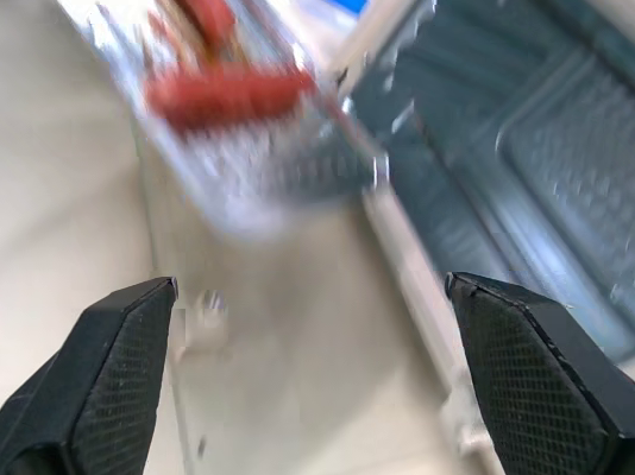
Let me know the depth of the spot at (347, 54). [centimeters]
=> 33.2 centimeters.
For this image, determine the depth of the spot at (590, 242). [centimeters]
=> 35.6 centimeters.
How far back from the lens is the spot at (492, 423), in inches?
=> 3.3 inches.
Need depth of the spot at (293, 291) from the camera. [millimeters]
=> 259 millimeters.
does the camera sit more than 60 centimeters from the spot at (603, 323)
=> No.
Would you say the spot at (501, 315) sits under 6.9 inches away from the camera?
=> Yes.
